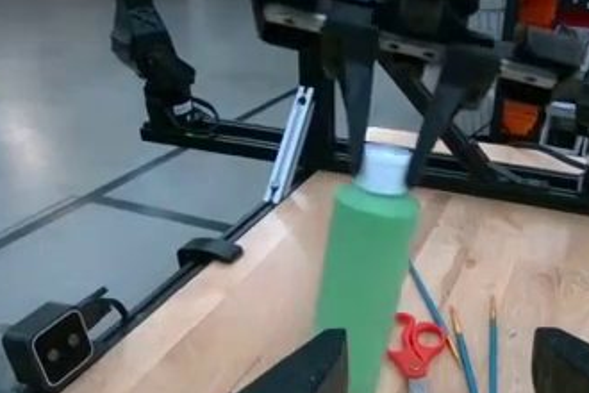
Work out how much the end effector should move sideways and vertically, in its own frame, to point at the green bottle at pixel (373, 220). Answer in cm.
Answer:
1.6 centimeters to the left, 3.7 centimeters down
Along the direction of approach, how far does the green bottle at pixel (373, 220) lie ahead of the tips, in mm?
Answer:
198 millimeters
